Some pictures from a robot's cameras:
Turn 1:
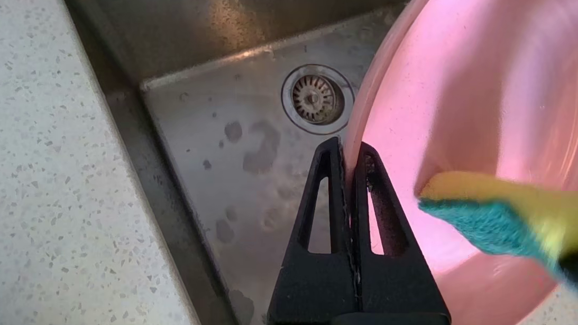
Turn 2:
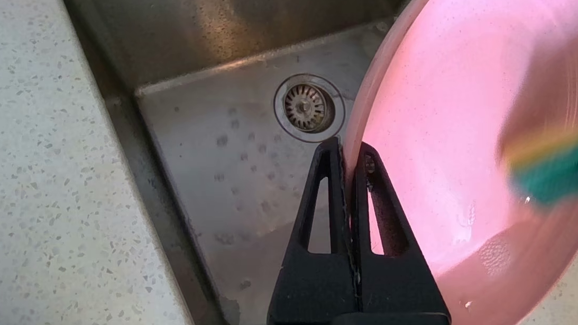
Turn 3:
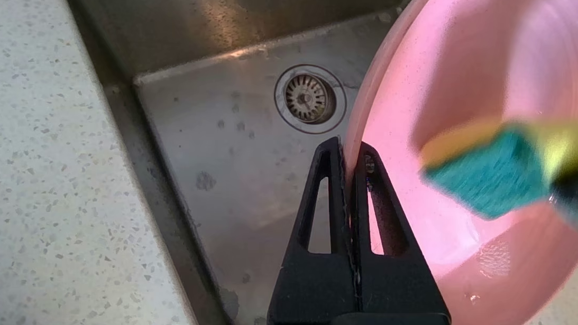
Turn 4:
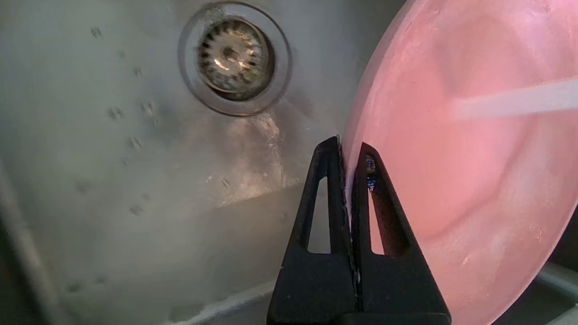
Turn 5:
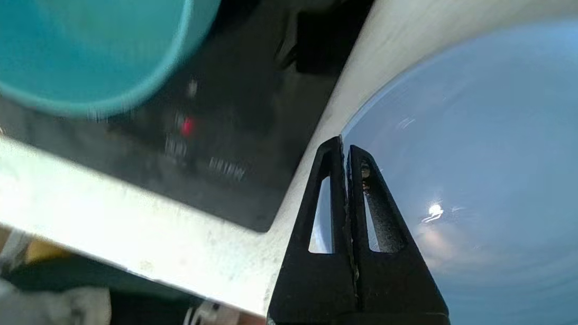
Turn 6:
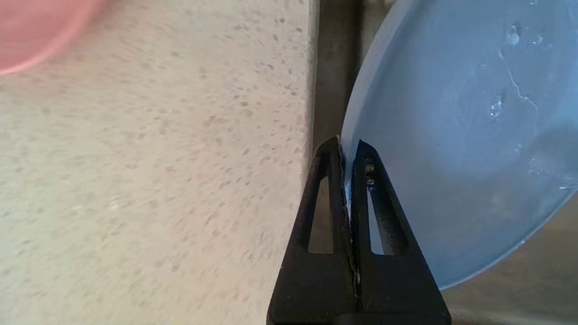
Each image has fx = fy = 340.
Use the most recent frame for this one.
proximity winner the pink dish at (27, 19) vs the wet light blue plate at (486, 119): The wet light blue plate.
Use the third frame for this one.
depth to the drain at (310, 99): 54 cm.
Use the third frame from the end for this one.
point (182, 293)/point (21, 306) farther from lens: Point (182, 293).
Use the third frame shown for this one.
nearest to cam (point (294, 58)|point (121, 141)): Point (121, 141).
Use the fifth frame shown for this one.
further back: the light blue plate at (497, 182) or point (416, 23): The light blue plate at (497, 182).
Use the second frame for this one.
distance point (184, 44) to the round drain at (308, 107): 20 cm.
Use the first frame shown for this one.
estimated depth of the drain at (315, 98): 53 cm.
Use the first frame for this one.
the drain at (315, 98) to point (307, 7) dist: 13 cm.
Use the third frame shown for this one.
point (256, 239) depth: 48 cm.
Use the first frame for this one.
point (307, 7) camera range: 50 cm.
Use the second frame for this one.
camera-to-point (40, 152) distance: 26 cm.
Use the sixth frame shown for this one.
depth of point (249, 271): 24 cm.
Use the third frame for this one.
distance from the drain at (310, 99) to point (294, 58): 7 cm.
